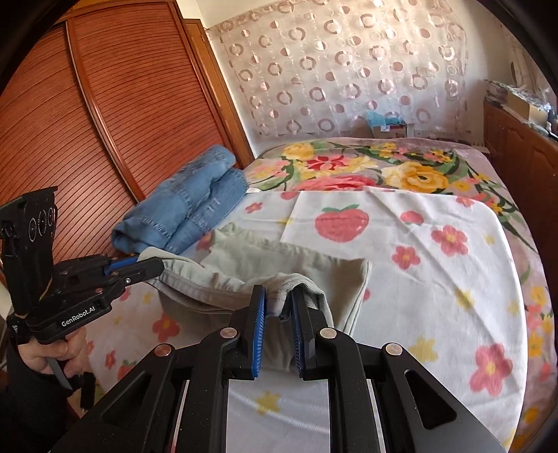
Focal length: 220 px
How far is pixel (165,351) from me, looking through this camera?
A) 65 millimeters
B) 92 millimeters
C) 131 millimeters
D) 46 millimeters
A
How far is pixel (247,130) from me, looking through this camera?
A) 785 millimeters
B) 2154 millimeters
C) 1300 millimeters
B
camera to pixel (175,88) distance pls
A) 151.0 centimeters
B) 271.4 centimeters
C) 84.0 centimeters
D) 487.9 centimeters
C
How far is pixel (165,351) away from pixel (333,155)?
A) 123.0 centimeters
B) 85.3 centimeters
A
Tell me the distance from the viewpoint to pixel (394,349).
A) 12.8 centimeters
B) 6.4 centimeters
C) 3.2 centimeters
B
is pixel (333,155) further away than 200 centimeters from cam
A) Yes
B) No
B
